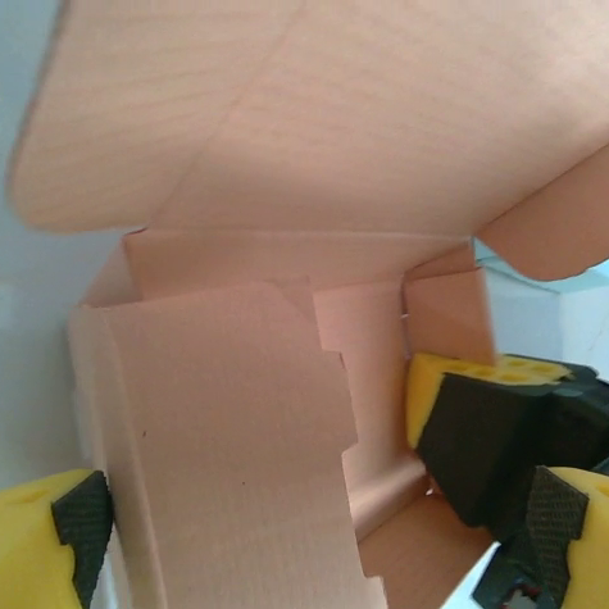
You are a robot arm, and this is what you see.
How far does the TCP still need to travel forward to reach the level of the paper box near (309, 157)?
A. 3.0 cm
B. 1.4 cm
A

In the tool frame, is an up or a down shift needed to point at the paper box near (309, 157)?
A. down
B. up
B

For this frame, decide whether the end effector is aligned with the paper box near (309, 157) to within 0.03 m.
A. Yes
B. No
B

